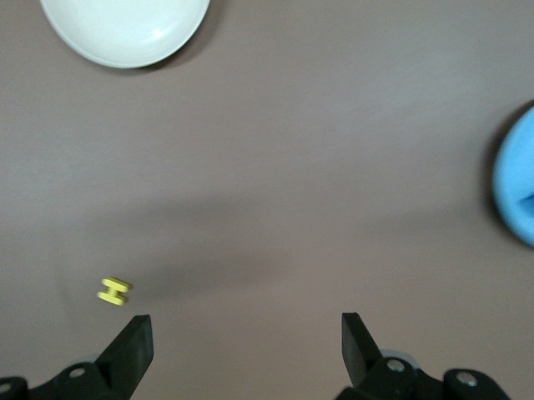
Q: In the wrist camera image, what side-to-side and up-down translation aligns the tool tip with the cream plate at (x=119, y=33)?
A. right: 165 millimeters, up: 234 millimeters B. right: 165 millimeters, down: 234 millimeters C. left: 165 millimeters, down: 234 millimeters D. left: 165 millimeters, up: 234 millimeters
A: D
Q: So is the blue plate at (x=514, y=162) left of the fingers, or right of them?
A. right B. left
A: A
Q: In gripper-forward terms, how far away is the cream plate at (x=119, y=33) from the tips?
A. 397 millimeters B. 249 millimeters
A: B
Q: In the direction the fingers point, how far is the blue plate at (x=514, y=162) ahead of the jaws?
A. 226 millimeters B. 40 millimeters C. 72 millimeters D. 127 millimeters
A: A
